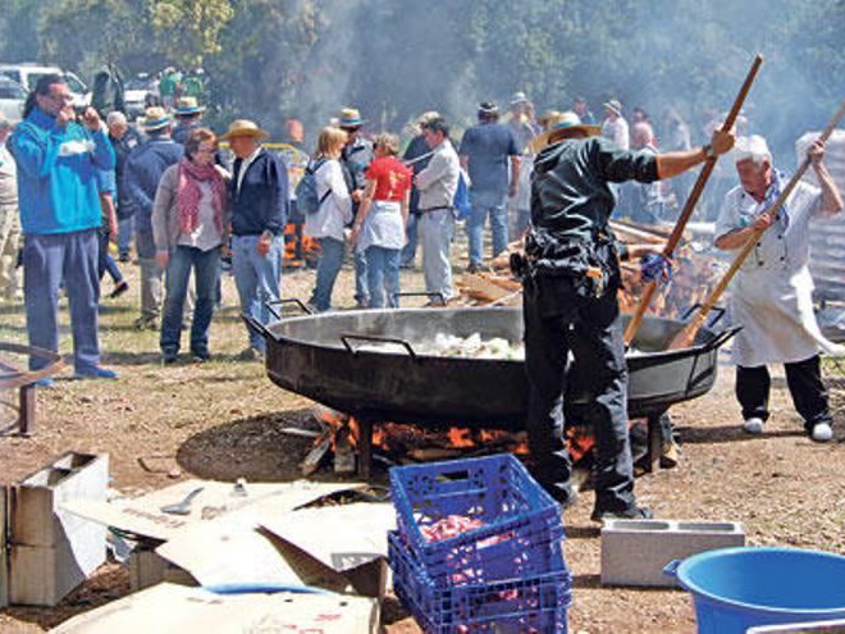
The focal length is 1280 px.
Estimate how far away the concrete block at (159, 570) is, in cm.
519.5
